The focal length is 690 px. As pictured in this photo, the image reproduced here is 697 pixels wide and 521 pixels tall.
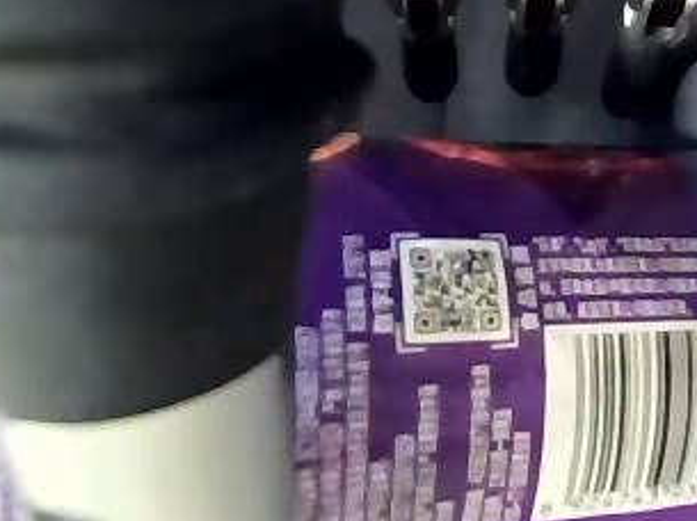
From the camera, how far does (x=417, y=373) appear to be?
0.094 m

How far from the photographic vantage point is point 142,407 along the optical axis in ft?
0.210

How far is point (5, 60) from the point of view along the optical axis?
0.046m

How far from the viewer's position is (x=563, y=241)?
0.344 feet

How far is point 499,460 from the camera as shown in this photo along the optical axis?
0.098 meters

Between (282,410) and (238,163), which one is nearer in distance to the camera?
(238,163)

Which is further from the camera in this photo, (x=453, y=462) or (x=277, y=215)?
(x=453, y=462)

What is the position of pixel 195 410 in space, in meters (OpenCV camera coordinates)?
(-0.014, 0.014, 0.066)

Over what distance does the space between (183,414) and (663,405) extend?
0.243ft

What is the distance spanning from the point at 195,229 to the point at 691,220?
0.093 meters

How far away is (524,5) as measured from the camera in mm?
137

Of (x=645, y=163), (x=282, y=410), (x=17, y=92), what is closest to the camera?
(x=17, y=92)

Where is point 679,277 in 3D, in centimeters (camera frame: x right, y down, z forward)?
(5.4, 0.3, 10.8)

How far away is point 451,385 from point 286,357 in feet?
0.104

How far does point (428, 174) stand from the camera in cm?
10.6

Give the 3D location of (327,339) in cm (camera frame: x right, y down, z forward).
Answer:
(-0.3, 1.0, 9.3)

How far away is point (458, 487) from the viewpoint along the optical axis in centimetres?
9.8

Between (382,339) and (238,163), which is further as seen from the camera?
(382,339)

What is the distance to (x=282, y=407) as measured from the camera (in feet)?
0.244

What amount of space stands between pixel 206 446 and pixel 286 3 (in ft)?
0.136

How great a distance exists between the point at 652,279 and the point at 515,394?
0.101 ft

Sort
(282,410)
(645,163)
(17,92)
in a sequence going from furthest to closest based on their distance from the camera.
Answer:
(645,163) → (282,410) → (17,92)

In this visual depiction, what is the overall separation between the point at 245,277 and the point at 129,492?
25mm
